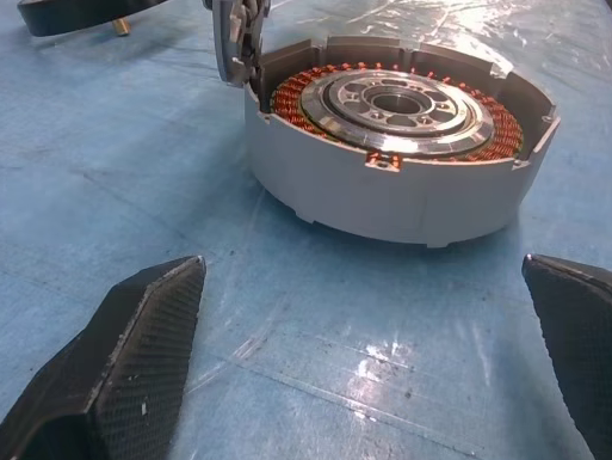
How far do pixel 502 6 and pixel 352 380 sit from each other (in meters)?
0.35

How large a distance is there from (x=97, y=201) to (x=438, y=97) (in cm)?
11.1

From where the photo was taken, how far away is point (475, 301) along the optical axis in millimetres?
118

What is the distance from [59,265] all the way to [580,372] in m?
0.12

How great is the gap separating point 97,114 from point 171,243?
8.1 centimetres

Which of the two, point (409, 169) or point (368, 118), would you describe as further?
point (368, 118)

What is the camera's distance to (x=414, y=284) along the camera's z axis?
0.12 meters

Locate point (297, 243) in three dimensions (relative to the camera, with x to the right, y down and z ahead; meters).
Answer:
(-0.002, 0.004, 0.129)

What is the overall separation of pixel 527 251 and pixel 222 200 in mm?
90

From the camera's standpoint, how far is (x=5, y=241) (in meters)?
0.12

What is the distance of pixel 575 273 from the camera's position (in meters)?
0.08

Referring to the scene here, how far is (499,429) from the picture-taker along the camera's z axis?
0.302 feet

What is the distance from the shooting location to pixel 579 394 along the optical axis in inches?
3.24

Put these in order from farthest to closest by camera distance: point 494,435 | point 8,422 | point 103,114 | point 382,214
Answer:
1. point 103,114
2. point 382,214
3. point 494,435
4. point 8,422

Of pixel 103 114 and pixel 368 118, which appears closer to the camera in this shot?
pixel 368 118

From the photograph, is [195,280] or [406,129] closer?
[195,280]

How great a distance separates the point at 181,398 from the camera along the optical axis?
0.294ft

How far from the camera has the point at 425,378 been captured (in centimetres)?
10.0

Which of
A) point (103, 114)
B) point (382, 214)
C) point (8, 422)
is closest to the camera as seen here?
point (8, 422)

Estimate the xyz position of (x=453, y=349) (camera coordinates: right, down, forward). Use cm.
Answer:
(3.3, 2.7, 10.6)

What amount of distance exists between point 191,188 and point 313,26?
0.18m

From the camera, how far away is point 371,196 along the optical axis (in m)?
0.11

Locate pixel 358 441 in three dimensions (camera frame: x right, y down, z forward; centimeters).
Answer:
(1.0, 4.0, 8.9)
